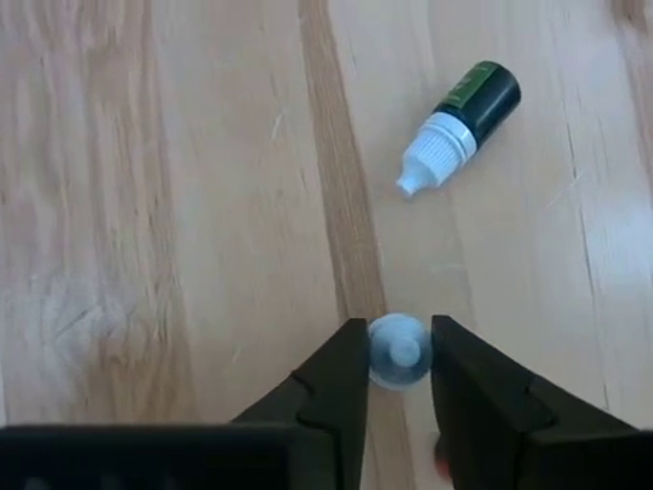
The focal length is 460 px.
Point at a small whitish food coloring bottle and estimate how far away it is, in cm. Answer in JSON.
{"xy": [479, 104], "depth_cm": 13.6}
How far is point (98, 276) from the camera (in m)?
0.12
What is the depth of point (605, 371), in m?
0.16
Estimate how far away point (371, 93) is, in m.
0.15
